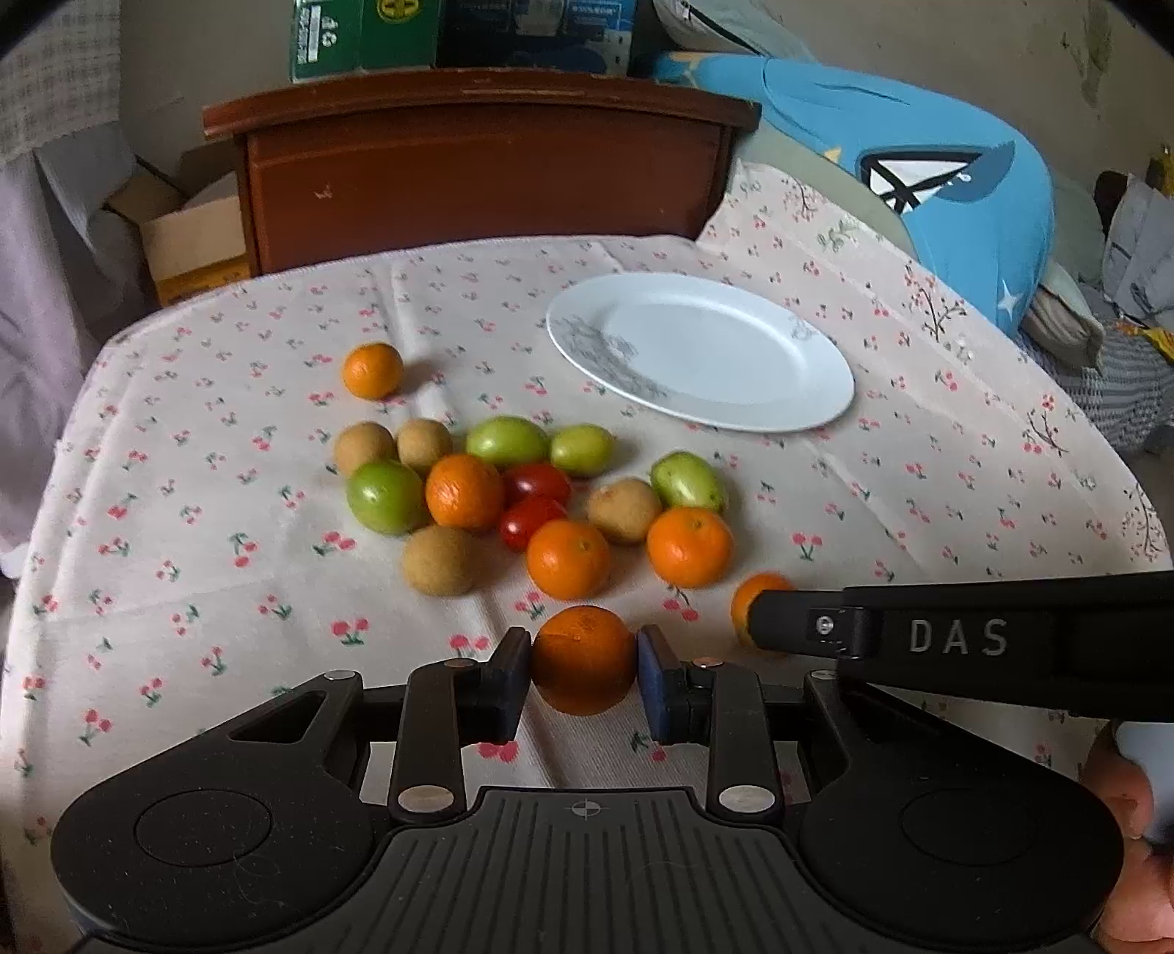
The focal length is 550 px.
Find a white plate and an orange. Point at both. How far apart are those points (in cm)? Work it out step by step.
White plate: pixel (695, 349), depth ≈ 34.6 cm
Orange: pixel (585, 650), depth ≈ 14.0 cm
Offset across the image ≈ 15.8 cm
Depth offset = 34.6 − 14.0 = 20.6 cm
Straight-line distance = √(offset across the image² + depth offset²) = √(15.8² + 20.6²) = 26.0 cm
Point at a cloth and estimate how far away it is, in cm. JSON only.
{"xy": [202, 568], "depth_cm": 18.7}
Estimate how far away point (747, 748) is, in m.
0.072
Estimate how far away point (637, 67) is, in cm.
53.4
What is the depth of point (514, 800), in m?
0.060
